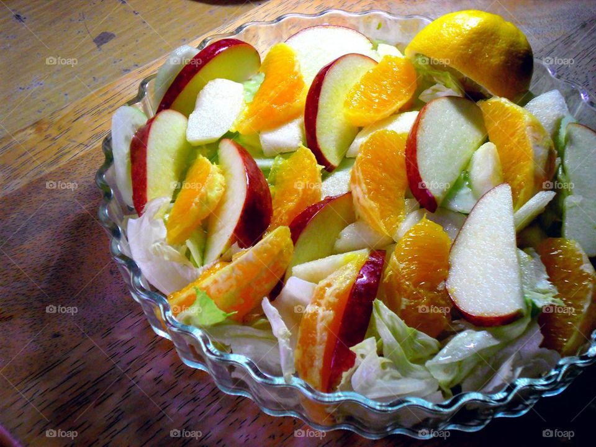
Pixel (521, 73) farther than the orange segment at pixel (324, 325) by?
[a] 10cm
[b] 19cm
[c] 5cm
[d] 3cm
a
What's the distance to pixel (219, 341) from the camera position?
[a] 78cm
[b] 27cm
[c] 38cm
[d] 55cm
c
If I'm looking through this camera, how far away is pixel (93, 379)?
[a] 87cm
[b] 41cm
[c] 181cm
b
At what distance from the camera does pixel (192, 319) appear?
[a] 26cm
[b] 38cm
b
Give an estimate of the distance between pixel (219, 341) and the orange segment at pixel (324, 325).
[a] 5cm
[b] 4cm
a
